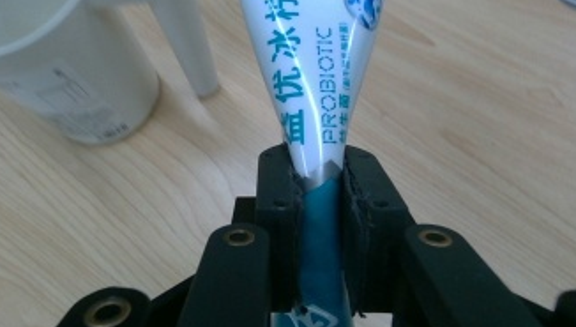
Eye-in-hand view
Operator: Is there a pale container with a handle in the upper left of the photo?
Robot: Yes, a pale container with a handle is visible in the upper left.
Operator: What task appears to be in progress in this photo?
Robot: A gripper appears to be grasping a tube with printed lettering.
Operator: Need to know if the surface at 117,175 is further from the camera than the surface at 350,161.
Robot: yes
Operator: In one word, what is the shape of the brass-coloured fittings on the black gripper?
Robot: Round
Operator: Is the toothpaste tube at pixel 315,73 more than 19 cm from where the picture was taken?
Robot: no
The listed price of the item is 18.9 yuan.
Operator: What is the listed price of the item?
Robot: 18.9 yuan
